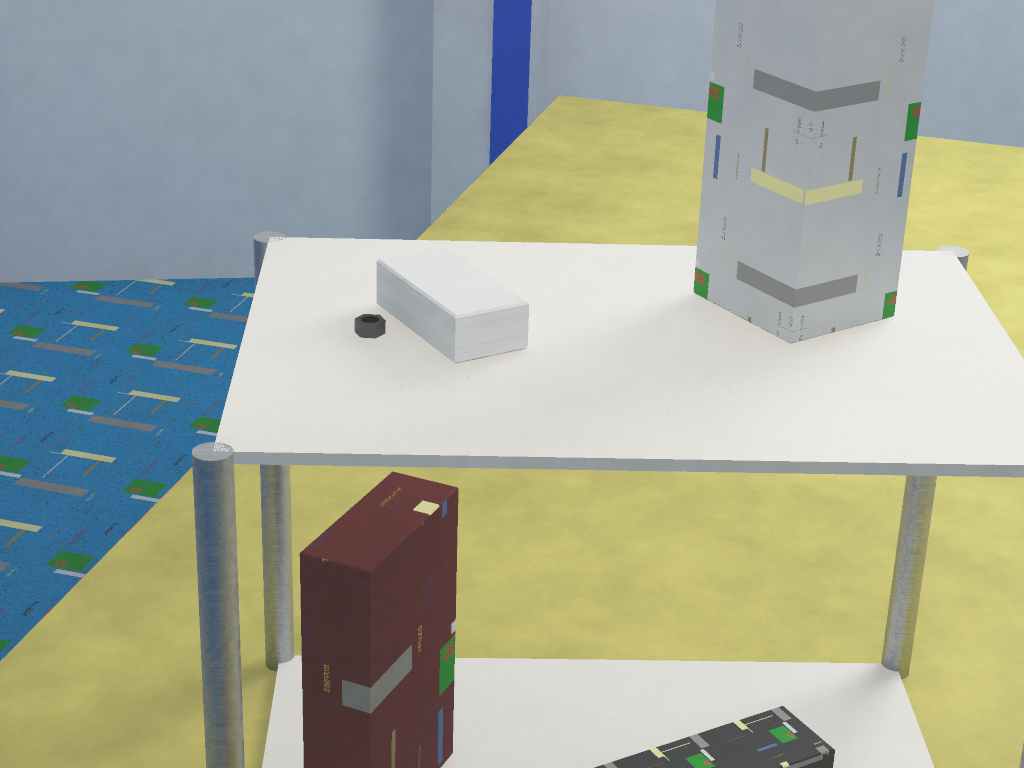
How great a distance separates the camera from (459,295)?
0.863 m

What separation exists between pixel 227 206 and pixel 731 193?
253.6cm

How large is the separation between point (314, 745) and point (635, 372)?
0.253 meters

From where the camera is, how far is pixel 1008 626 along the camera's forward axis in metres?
1.166

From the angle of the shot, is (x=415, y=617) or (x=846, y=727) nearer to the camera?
(x=415, y=617)

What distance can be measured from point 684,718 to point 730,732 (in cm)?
7.9

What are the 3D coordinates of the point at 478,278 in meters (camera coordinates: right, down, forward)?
(-0.016, -0.050, 0.883)

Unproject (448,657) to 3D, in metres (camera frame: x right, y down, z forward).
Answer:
(-0.033, 0.143, 0.985)

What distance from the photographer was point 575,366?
854 mm

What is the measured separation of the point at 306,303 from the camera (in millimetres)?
911

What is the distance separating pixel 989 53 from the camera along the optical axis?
3.416 m

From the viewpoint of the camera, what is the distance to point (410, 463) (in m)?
0.771

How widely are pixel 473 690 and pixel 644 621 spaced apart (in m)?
0.136

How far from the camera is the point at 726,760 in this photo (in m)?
0.958

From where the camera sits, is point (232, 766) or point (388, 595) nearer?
point (232, 766)

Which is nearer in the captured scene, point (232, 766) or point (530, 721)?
point (232, 766)

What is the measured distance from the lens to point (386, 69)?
328.0cm
